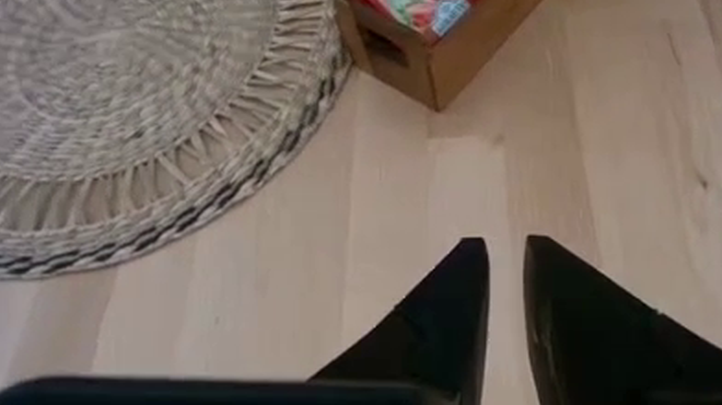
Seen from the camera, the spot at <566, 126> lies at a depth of 13.8 inches.
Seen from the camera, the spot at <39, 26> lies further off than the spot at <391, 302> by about 6.6 inches.
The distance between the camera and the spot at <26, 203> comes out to 16.3 inches.
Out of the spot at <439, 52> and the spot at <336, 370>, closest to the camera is the spot at <336, 370>.
